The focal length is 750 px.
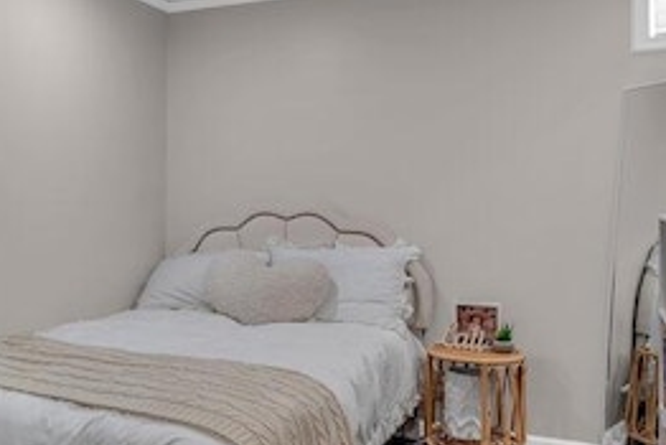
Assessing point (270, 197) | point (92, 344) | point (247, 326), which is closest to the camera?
point (92, 344)

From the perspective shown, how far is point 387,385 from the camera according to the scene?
11.3 feet

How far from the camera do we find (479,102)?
13.3 ft

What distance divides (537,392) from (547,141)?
4.18 ft

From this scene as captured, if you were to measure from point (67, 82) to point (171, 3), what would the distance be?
1.08 meters

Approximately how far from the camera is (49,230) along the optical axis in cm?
366

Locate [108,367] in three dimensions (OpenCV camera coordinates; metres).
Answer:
(-0.85, 0.54, 2.72)

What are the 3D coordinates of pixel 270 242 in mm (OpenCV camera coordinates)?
(-371, 114, 4225)

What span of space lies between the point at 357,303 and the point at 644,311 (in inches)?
52.6

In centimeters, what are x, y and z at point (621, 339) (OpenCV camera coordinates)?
(133, 55, 377)

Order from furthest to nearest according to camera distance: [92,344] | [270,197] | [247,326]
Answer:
[270,197], [247,326], [92,344]

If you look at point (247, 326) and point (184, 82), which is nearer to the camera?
point (247, 326)

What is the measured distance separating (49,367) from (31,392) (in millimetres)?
288

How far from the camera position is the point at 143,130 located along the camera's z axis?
4.45m

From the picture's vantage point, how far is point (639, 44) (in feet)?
12.4

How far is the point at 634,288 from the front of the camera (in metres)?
3.75

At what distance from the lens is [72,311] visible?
3829mm

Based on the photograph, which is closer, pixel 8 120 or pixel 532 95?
pixel 8 120

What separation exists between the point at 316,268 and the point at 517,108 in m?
1.31

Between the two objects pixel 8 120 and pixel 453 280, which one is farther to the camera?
pixel 453 280

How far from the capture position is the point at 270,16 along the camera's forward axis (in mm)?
4430

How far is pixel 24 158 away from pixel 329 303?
169 cm

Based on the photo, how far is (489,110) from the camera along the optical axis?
4036 millimetres
